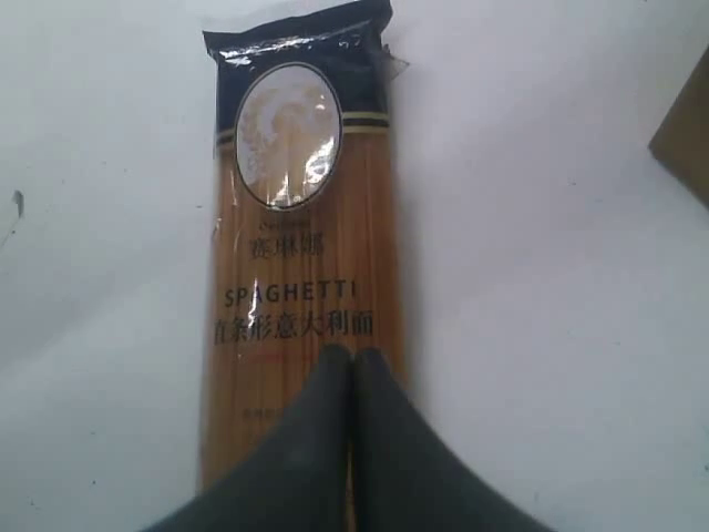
How far is the spaghetti packet at pixel (x=294, y=244) from me, looking through this camera? Answer: 23.5 centimeters
what is distance of the point at (x=515, y=387) to the camera Answer: 22.1 centimeters
What distance is the point at (x=248, y=366) from the camera at? Answer: 22.6 centimeters
How much distance separates the camera from the point at (x=386, y=276)? Answer: 23.2 centimeters
What's the distance from my viewpoint to the point at (x=506, y=238)? Answer: 24.0 centimeters
Can you tell how far the point at (x=514, y=277) is from the camera? Answer: 23.4 centimeters
